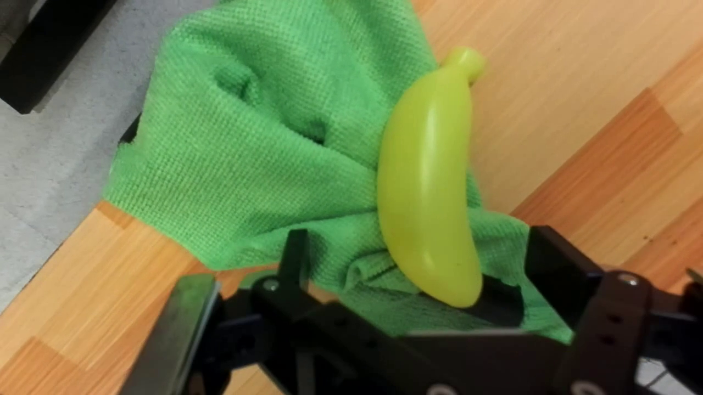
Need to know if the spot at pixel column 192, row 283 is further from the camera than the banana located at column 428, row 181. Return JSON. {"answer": false}
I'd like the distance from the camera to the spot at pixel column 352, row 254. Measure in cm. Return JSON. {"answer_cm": 16}
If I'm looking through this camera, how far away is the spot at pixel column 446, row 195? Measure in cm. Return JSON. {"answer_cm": 14}
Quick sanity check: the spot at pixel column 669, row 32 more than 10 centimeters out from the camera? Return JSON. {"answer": true}
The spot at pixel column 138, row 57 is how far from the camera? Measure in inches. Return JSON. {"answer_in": 27}
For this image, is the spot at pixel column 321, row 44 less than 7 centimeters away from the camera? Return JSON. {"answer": false}
